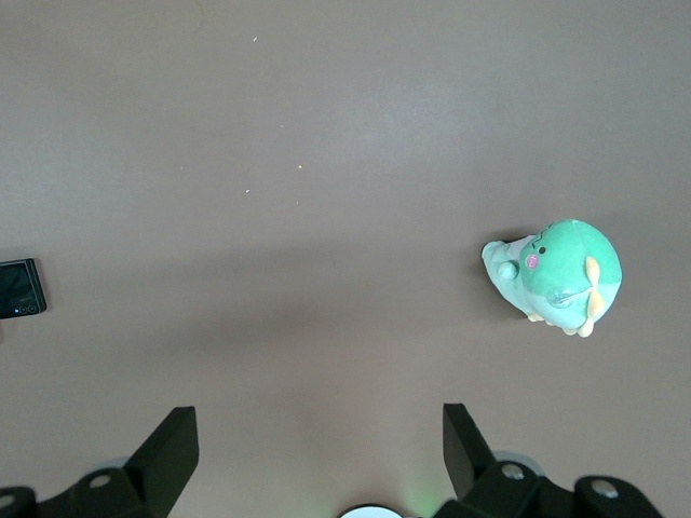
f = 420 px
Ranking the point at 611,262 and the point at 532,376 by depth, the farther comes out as the point at 532,376.
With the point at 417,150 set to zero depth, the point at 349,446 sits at 9 cm.
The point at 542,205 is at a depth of 60 cm.
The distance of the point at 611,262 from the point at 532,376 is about 28 cm.
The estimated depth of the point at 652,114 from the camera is 58 cm.
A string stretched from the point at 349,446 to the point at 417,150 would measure 48 cm.
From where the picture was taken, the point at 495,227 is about 61 cm away.
